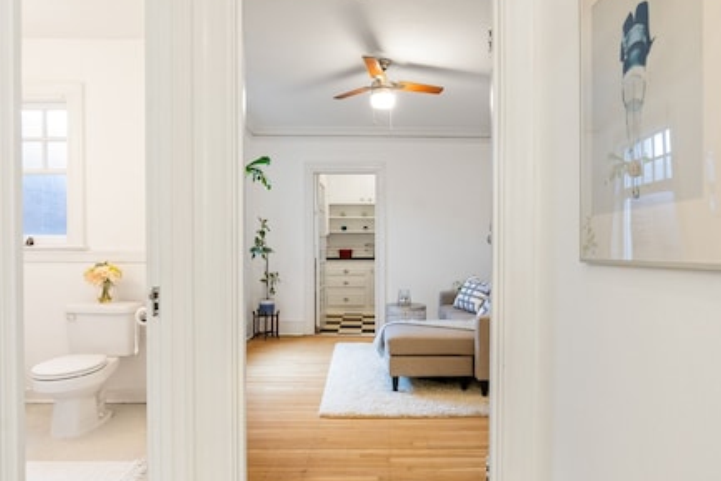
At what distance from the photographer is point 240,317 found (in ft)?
5.58

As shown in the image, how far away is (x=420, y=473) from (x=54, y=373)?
203 centimetres

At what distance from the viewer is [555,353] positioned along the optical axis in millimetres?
1556

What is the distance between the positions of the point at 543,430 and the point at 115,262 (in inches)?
115

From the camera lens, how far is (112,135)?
134 inches

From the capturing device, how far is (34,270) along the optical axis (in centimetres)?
339

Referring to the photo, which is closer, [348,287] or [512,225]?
[512,225]

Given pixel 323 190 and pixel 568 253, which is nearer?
pixel 568 253

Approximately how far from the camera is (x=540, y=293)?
5.44 ft

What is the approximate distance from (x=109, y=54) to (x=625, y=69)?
3328mm

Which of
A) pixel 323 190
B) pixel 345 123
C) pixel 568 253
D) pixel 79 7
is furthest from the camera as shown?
pixel 323 190

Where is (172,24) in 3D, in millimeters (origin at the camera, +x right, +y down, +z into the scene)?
(-598, -689, 1626)

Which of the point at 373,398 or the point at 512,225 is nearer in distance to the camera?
the point at 512,225

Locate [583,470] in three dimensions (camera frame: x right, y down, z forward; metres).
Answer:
(0.61, 0.63, 1.32)

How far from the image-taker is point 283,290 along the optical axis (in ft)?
20.6

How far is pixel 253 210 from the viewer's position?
6.26 meters

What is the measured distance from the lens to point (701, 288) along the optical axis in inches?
33.5

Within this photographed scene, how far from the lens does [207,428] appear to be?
166cm

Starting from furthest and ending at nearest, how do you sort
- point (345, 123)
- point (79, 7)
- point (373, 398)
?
point (345, 123)
point (373, 398)
point (79, 7)

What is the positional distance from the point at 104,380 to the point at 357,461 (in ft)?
5.14

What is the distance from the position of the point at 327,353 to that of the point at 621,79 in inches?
172

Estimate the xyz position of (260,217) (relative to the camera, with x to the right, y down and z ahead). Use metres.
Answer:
(-1.24, -0.28, 6.28)

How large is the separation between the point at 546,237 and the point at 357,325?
578cm
